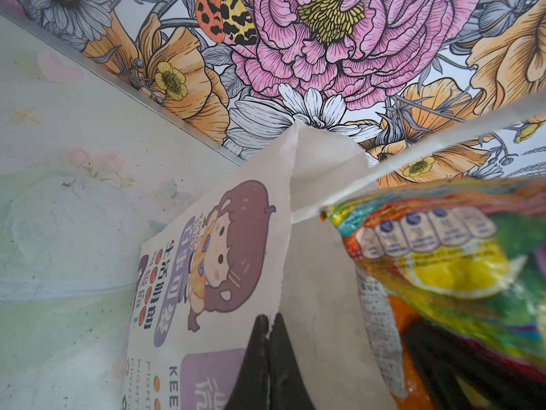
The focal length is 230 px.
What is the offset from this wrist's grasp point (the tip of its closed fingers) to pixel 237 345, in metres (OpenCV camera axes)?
(-0.014, 0.012, 0.011)

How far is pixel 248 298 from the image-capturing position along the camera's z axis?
0.11 meters

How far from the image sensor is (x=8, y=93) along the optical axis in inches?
10.66

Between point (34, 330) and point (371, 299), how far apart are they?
30.0 centimetres

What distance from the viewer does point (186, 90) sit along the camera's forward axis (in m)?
0.41

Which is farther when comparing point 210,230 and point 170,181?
point 170,181

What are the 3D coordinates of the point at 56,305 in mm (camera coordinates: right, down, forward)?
(-220, 95, 233)

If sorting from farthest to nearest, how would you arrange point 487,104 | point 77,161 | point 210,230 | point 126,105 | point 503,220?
point 487,104 → point 126,105 → point 77,161 → point 210,230 → point 503,220

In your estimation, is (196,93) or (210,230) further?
(196,93)

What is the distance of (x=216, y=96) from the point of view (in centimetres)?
41.9

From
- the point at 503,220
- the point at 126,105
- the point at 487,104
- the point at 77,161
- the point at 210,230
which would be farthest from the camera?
the point at 487,104

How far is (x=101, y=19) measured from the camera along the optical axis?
33.5 cm

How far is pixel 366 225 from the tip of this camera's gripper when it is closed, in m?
0.06

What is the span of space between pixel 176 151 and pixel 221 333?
351 millimetres

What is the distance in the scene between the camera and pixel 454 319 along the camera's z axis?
7.8 centimetres

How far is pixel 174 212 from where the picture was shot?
0.35 metres

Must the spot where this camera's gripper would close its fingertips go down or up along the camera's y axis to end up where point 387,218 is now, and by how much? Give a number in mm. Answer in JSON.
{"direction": "up", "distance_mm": 43}

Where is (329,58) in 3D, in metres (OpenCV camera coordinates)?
(0.089, -0.217, 0.360)

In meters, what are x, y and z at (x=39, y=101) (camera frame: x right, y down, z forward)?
(-0.304, -0.126, 0.289)

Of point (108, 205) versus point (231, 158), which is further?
point (231, 158)

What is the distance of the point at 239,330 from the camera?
0.356ft

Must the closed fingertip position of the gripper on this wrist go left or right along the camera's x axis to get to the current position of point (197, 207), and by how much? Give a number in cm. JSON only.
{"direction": "left", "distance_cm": 6.3}

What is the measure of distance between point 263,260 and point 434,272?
65 millimetres

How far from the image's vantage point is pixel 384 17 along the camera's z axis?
0.32 metres

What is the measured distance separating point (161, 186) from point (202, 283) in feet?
0.85

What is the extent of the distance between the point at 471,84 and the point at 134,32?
549 mm

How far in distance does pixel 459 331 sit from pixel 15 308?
337 millimetres
